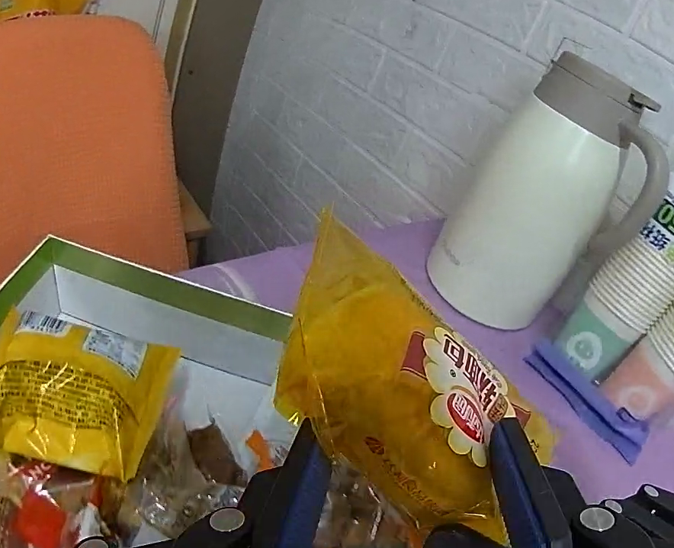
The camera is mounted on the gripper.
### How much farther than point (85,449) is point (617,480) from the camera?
12.8 centimetres farther.

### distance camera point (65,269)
28.1 centimetres or so.

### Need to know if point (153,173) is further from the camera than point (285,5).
No

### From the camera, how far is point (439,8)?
I'd say 51.9 centimetres.

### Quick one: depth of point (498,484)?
It's about 9.2 centimetres away.

